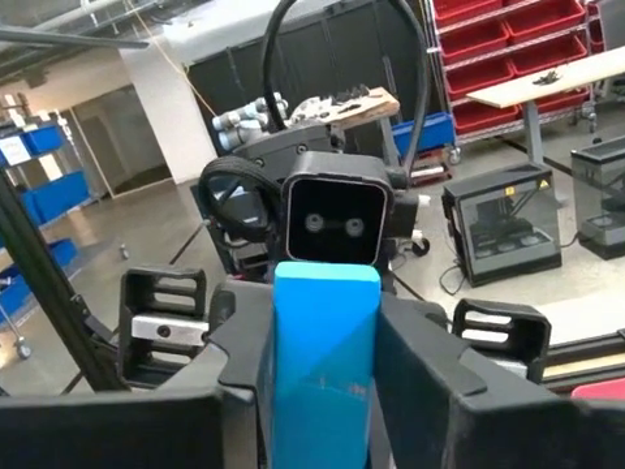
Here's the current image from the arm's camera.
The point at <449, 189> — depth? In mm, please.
The depth is 2202 mm.
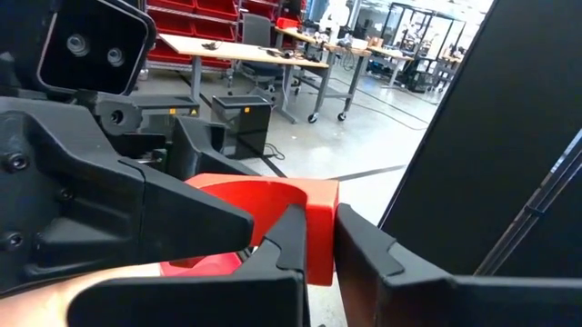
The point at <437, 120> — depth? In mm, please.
The depth is 1295 mm.
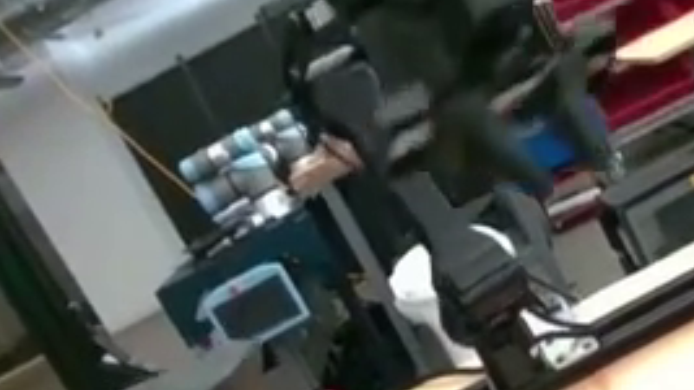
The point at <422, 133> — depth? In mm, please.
The depth is 517 mm.
